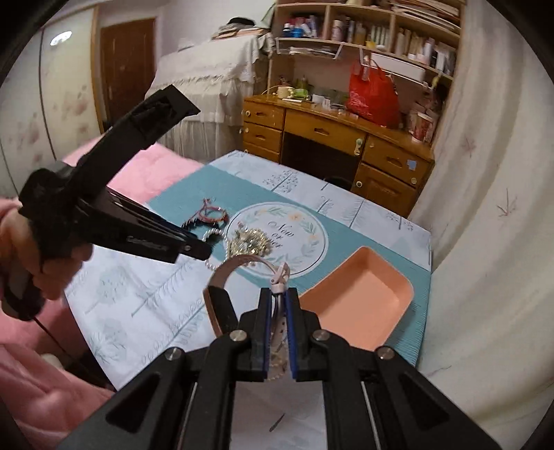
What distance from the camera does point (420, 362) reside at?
25.8 centimetres

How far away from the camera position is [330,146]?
3.444 feet

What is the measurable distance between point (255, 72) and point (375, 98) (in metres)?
0.868

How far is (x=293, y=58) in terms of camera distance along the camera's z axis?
121.7cm

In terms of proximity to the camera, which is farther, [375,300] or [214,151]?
[214,151]

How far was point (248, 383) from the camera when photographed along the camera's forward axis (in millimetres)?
229

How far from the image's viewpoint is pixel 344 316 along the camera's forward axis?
1.002 ft

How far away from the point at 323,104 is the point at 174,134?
4.457ft

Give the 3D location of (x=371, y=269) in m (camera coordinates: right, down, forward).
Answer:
(0.171, 0.057, 0.362)

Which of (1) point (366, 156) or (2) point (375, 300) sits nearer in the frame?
(2) point (375, 300)

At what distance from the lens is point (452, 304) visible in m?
0.251

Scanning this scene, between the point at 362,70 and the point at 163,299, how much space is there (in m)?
1.385

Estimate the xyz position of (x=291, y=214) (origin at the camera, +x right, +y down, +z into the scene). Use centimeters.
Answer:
(2.9, -5.2, 46.5)

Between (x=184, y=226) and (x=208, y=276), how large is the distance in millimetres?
126

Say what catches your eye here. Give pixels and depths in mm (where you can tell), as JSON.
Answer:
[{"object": "pink watch", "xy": [222, 305]}, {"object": "wooden desk", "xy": [329, 138], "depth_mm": 1023}, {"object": "peach tray", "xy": [398, 312]}]

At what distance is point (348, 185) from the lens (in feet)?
4.573

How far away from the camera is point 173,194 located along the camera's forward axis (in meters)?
0.493

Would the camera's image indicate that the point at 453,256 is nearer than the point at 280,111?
Yes
